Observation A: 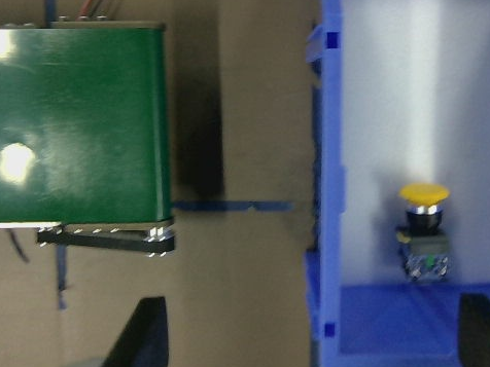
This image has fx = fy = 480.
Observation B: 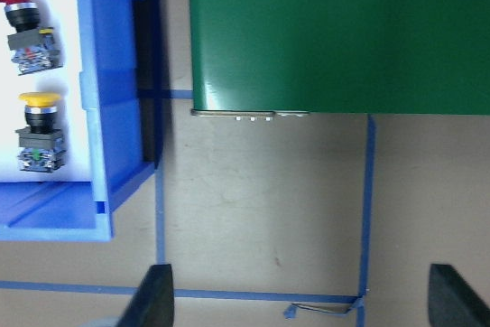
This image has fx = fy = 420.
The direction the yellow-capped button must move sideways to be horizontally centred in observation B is right.
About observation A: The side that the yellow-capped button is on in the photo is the right.
